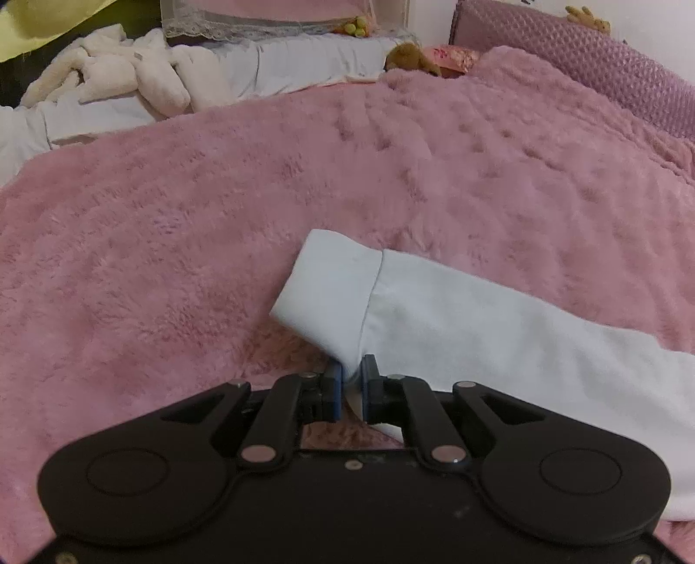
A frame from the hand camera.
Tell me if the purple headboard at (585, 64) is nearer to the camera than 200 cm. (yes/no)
yes
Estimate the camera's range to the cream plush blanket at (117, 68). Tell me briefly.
It's 38.7 cm away.
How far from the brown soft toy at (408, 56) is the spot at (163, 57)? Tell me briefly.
About 83.9 cm, straight-line.
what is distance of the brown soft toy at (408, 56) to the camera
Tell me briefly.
Roughly 94.0 cm from the viewpoint.
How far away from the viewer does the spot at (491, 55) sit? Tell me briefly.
Roughly 100.5 cm from the viewpoint.
